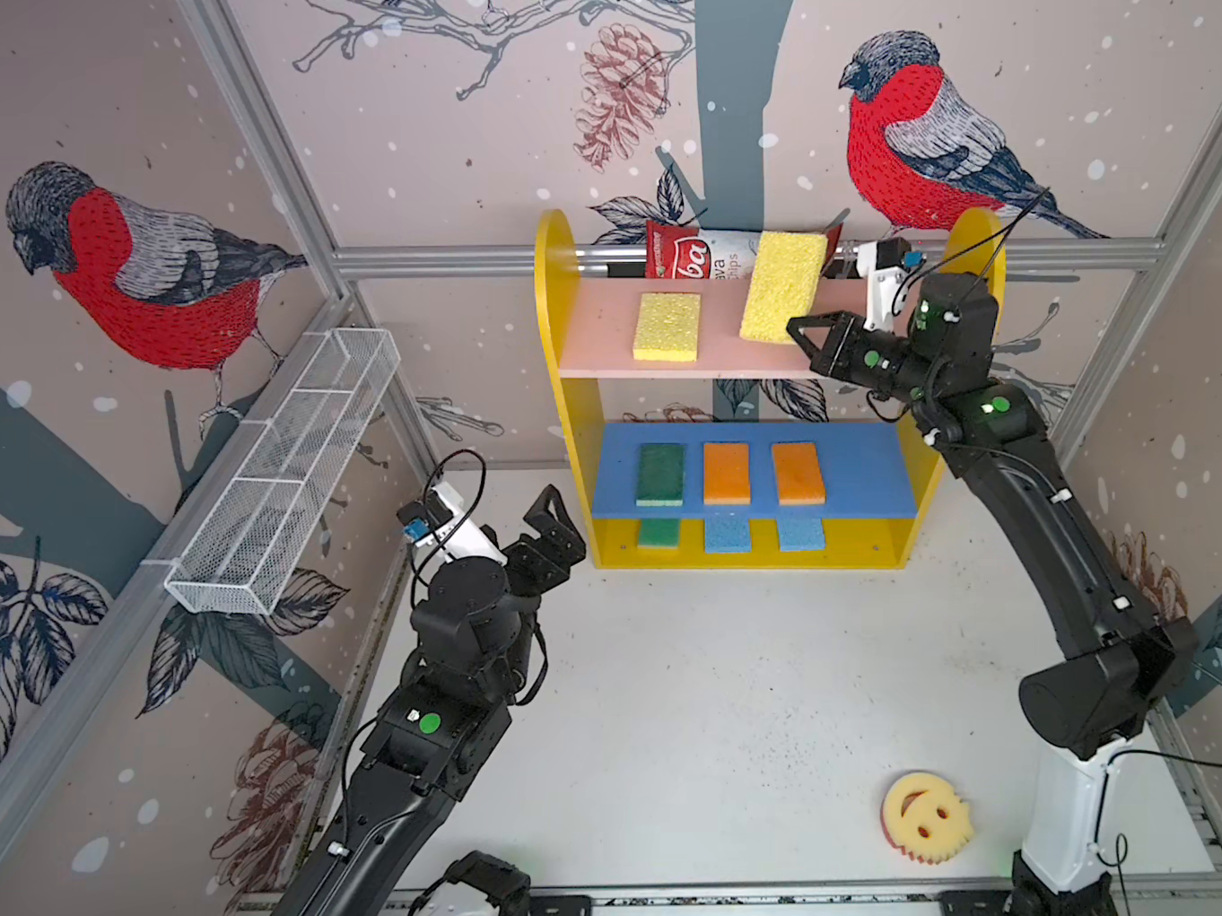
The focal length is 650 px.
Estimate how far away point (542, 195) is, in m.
0.905
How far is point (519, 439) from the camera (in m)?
1.234
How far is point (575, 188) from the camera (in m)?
0.902
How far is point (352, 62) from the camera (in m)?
0.781
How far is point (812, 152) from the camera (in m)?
0.874
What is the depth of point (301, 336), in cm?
89.7
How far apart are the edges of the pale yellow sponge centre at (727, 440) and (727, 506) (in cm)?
12.3
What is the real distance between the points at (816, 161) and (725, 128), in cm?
13.1
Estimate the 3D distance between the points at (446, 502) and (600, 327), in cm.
36.3
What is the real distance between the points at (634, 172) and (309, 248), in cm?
46.8
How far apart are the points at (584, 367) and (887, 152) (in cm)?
50.6
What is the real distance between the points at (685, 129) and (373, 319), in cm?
56.3
